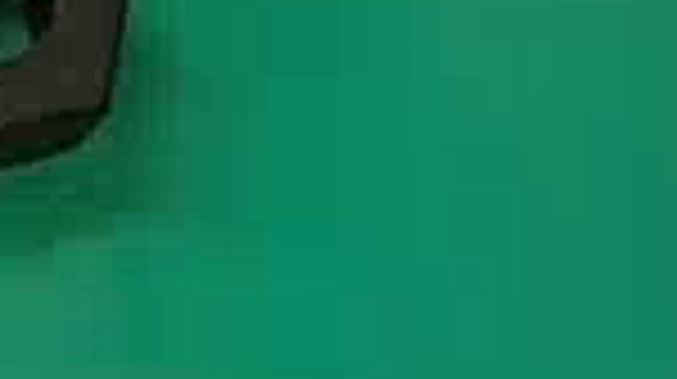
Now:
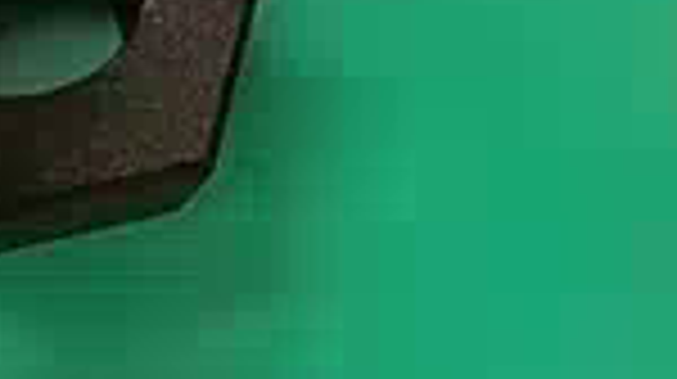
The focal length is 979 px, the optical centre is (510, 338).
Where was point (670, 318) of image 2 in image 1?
[449, 225]
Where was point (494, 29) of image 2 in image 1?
[301, 16]
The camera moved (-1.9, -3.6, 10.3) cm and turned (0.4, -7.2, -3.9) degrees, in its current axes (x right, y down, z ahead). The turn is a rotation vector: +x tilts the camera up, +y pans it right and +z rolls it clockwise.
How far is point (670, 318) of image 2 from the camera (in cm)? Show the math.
Match in image 1: (449, 225)
Lens distortion: small
With the camera's turn undone = (449, 225) rotated by (-0.4, 7.2, 3.9) degrees = (580, 232)
Parallax in x = 580 - 670 = -90 px
Pixels from centre = 580 - 510 = 70 px
Depth = (focal length · move right - pixels from centre · move ahead) / parallax = (979 · (-1.9) - 70 · 10.3) / (-90) = (-1860.1 - 721) / (-90) = -2581.1 / (-90) = 28.7 cm
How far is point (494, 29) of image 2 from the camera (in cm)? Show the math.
Match in image 1: (301, 16)
Lens distortion: small
With the camera's turn undone = (301, 16) rotated by (-0.4, 7.2, 3.9) degrees = (449, 20)
Parallax in x = 449 - 494 = -45 px
Pixels from centre = 449 - 510 = -61 px
Depth = (focal length · move right - pixels from centre · move ahead) / parallax = (979 · (-1.9) - (-61) · 10.3) / (-45) = (-1860.1 - (-628.3)) / (-45) = -1231.8 / (-45) = 27.4 cm
